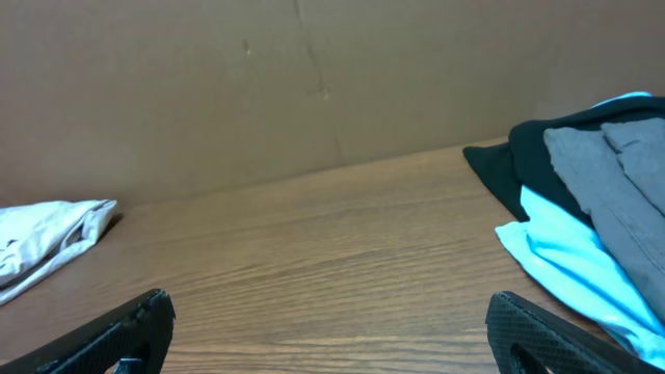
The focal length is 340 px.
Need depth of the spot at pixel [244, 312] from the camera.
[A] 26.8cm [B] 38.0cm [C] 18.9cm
[B] 38.0cm

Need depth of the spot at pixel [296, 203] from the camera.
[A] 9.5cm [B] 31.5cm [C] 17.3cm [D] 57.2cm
[D] 57.2cm

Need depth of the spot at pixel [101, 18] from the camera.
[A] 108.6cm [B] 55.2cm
[B] 55.2cm

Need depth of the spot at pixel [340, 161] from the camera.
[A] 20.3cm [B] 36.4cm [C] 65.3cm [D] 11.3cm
[C] 65.3cm

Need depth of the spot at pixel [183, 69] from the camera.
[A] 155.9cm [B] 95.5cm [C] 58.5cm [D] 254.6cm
[C] 58.5cm

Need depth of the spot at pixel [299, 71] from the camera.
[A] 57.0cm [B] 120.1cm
[A] 57.0cm

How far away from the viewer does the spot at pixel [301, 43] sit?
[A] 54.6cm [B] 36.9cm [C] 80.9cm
[A] 54.6cm

